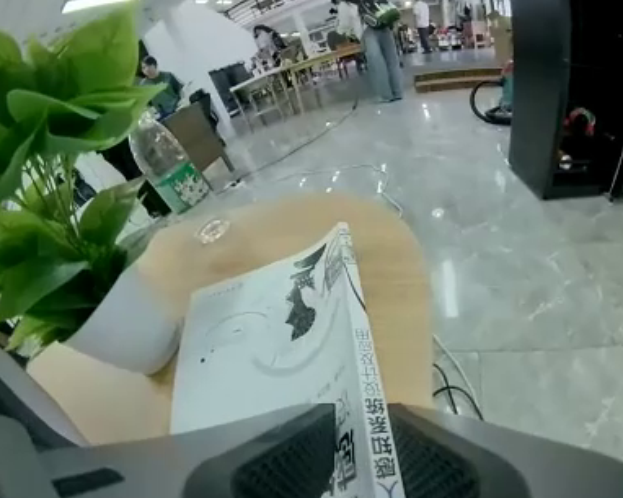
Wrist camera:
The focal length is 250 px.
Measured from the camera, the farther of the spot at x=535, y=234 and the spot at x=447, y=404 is the spot at x=535, y=234.
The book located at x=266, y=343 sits 7.1 inches from the camera.
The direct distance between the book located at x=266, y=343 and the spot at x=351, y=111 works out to 123.4 inches.
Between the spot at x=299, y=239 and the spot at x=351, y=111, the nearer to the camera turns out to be the spot at x=299, y=239.
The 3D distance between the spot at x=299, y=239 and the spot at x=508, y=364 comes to 22.7 inches.
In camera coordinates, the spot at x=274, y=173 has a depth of 78.2 inches.
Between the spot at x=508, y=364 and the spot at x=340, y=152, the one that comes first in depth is the spot at x=508, y=364.
